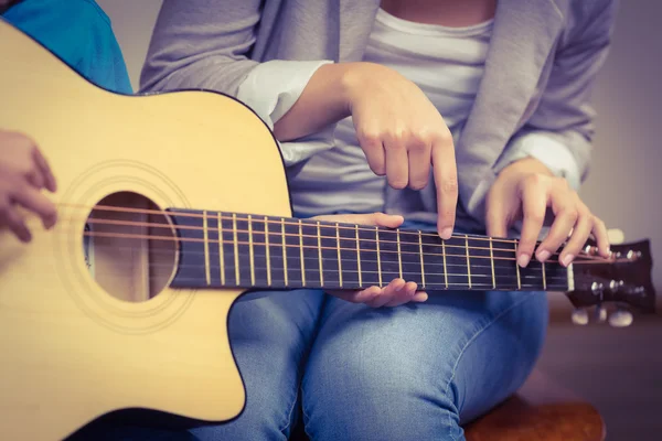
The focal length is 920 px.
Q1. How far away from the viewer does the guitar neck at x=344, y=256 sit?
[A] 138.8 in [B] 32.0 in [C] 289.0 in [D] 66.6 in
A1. [B] 32.0 in

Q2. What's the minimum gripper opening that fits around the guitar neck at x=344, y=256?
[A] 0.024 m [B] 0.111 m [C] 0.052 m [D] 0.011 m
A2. [C] 0.052 m

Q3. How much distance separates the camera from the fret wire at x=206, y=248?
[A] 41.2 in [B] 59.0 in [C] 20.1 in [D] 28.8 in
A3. [D] 28.8 in

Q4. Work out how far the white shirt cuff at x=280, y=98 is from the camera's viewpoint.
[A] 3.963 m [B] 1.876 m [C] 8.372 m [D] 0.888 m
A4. [D] 0.888 m

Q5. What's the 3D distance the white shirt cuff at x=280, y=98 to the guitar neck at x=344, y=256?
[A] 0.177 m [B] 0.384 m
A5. [A] 0.177 m

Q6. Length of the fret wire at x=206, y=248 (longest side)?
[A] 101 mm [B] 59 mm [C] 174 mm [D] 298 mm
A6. [B] 59 mm

